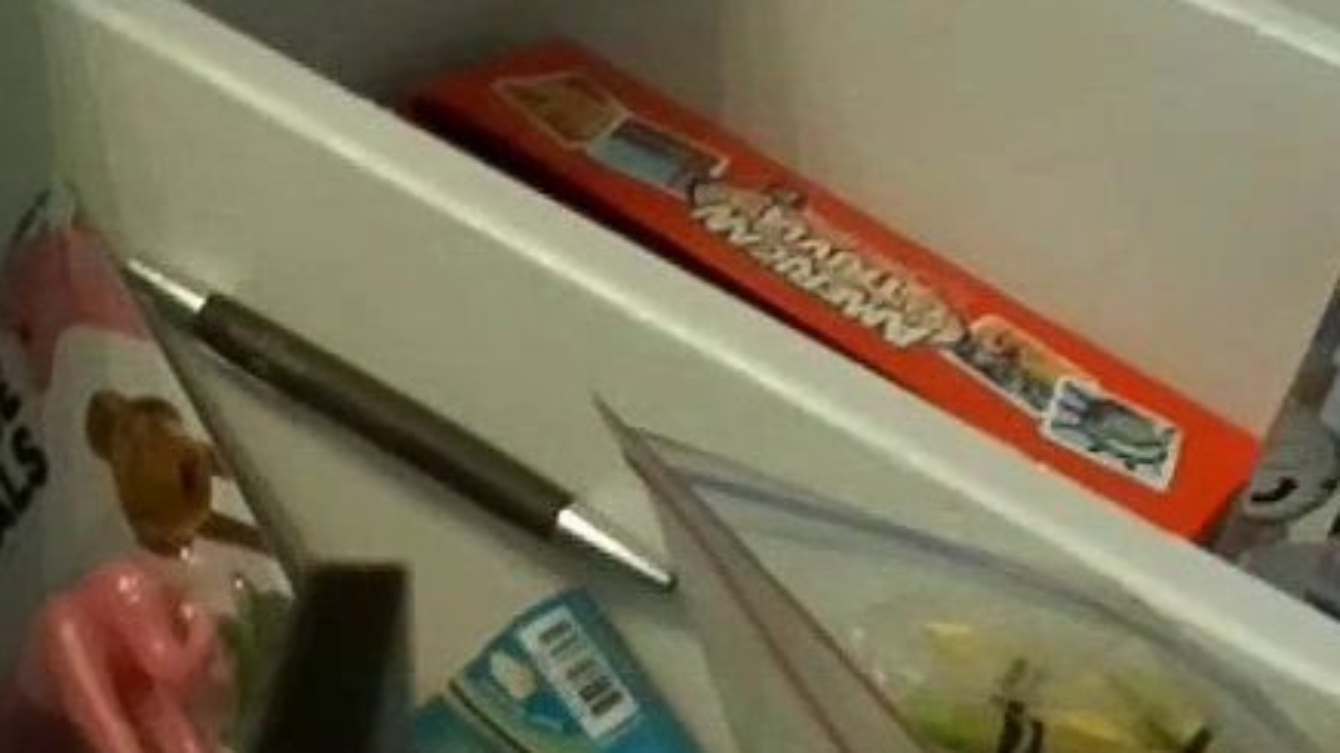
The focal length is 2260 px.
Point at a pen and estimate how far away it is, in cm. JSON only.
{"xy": [256, 345], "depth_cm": 45.8}
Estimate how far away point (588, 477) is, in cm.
42.8
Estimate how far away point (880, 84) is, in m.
0.698
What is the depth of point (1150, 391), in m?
0.666
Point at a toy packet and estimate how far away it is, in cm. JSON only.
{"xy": [542, 106], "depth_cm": 71.5}
